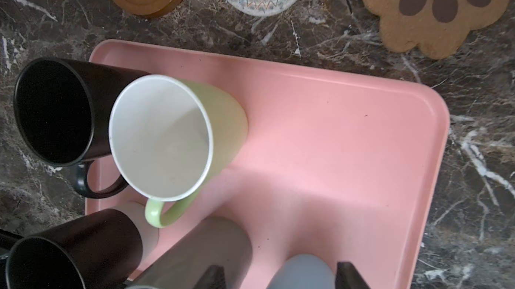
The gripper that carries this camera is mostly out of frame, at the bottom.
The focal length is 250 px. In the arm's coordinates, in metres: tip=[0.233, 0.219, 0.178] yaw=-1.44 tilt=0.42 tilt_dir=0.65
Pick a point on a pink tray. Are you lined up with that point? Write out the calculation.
Pink tray: pixel (324, 187)
Where the gripper would land: (316, 171)
Error right in the image ≈ 0.008 m
Error up in the image ≈ -0.015 m
Image right, in the arm's axes = (cos(yaw), sin(yaw)) = (cos(-1.44), sin(-1.44)) = (0.130, -0.991)
Image up, in the arm's axes = (-sin(yaw), cos(yaw)) = (0.991, 0.130)
Move = error right * image right + error up * image up = 0.008 * (0.130, -0.991) + (-0.015) * (0.991, 0.130) = (-0.014, -0.010) m
New position = tip + move = (0.233, 0.219) + (-0.014, -0.010) = (0.219, 0.209) m
Length of the move = sqrt((-0.014)^2 + (-0.010)^2) = 0.017 m
Lined up (within 0.02 m)? 0.017 < 0.02, so yes
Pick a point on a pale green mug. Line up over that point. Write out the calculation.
Pale green mug: pixel (166, 119)
Where the gripper would land: (316, 171)
Error right in the image ≈ -0.126 m
Error up in the image ≈ 0.050 m
Image right, in the arm's axes = (cos(yaw), sin(yaw)) = (cos(-1.44), sin(-1.44)) = (0.130, -0.991)
Image up, in the arm's axes = (-sin(yaw), cos(yaw)) = (0.991, 0.130)
Move = error right * image right + error up * image up = -0.126 * (0.130, -0.991) + 0.050 * (0.991, 0.130) = (0.033, 0.131) m
New position = tip + move = (0.233, 0.219) + (0.033, 0.131) = (0.266, 0.350) m
Length of the move = sqrt(0.033^2 + 0.131^2) = 0.135 m
Lined up to begin with (within 0.02 m)? 0.135 >= 0.02, so no
